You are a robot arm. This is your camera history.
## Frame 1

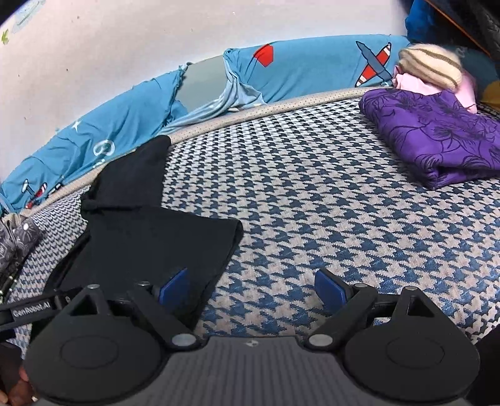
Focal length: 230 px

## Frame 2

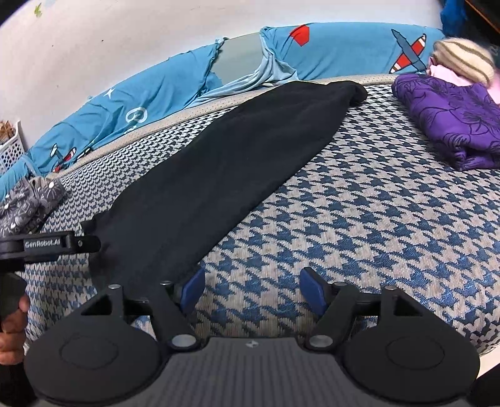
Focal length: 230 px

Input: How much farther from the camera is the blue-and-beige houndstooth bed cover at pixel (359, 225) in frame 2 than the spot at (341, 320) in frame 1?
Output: 11.4 centimeters
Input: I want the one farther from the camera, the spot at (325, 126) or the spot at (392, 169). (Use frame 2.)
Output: the spot at (325, 126)
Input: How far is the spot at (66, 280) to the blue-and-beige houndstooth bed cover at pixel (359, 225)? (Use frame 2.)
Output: approximately 35.0 centimeters
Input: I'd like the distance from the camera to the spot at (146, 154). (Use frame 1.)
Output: approximately 42.3 centimeters
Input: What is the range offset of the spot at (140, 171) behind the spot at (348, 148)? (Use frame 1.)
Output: approximately 7.0 centimeters
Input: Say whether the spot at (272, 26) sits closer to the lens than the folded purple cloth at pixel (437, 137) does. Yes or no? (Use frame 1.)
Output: no
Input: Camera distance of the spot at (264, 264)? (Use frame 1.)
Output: approximately 21.3 centimeters
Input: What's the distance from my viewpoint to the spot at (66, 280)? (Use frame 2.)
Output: approximately 23.2 centimeters
